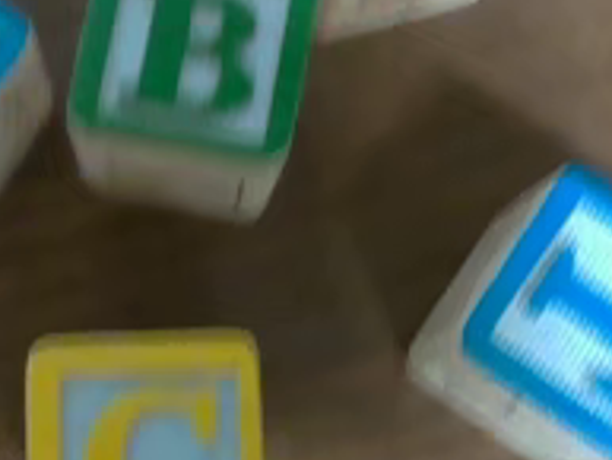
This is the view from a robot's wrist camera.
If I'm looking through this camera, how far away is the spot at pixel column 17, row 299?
About 0.158 m
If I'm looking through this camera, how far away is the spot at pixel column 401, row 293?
About 0.167 m
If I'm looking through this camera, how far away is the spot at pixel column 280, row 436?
About 0.160 m
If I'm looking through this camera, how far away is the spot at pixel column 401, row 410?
About 0.163 m
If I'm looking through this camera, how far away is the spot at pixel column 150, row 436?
About 0.127 m
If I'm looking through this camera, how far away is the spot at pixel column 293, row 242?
About 0.167 m
